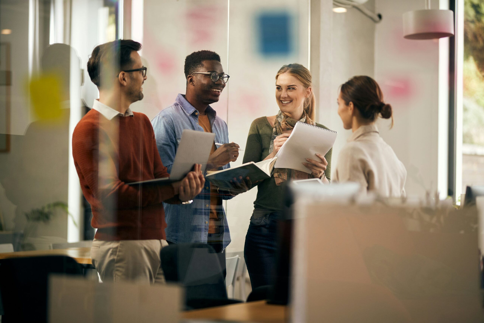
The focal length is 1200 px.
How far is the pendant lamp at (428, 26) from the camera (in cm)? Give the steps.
Edge pixels: (403, 25), (453, 23)
Physical size ≈ 22.0 cm
Apparent size = √((453 − 403)² + (25 − 23)²) = 50 px
Distance = focal length × physical size / apparent size = 1200 × 22.0 / 50 = 528.0 cm
